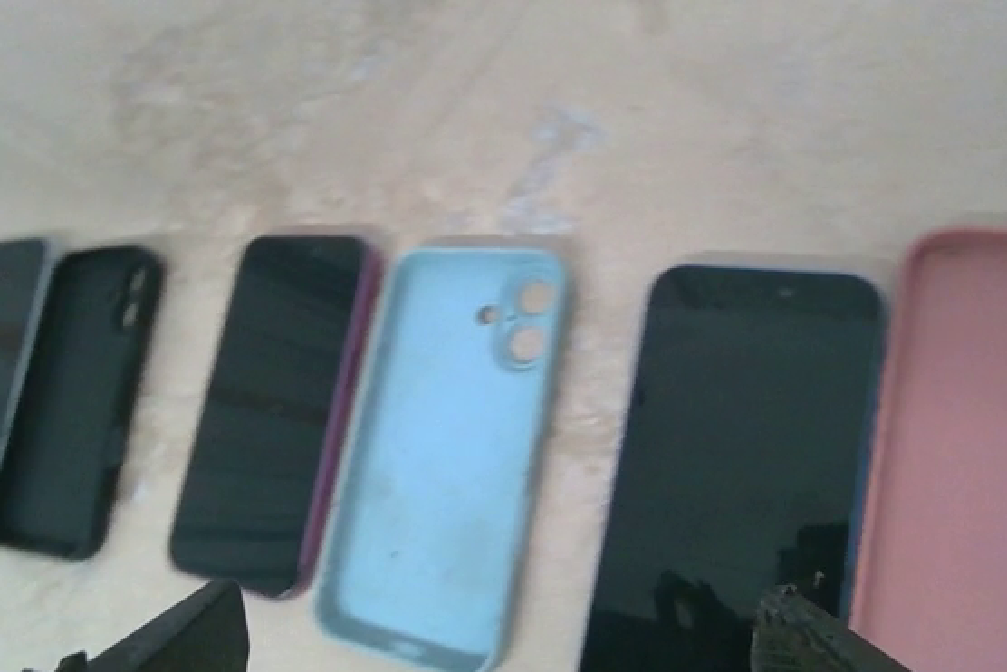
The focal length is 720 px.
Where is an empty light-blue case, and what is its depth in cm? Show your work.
Pixel: (446, 457)
Opposite edges: (403, 658), (486, 245)
Size in pixels = √((486 - 403)² + (658 - 245)²) = 421 px
Physical size ≈ 15.3 cm
Distance from the camera = focal length · physical size / size in pixels = 720 · 15.3 / 421 = 26.2 cm
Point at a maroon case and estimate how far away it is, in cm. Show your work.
Pixel: (343, 412)
Opposite edges: (303, 587), (375, 251)
Size in pixels = √((375 - 303)² + (587 - 251)²) = 344 px
Physical size ≈ 13.5 cm
Distance from the camera = focal length · physical size / size in pixels = 720 · 13.5 / 344 = 28.3 cm
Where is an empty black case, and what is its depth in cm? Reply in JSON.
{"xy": [75, 403], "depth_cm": 34.2}
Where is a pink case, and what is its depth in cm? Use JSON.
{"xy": [980, 493], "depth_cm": 19.6}
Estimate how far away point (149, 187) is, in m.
0.368
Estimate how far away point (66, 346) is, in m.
0.354
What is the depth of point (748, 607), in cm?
20.5
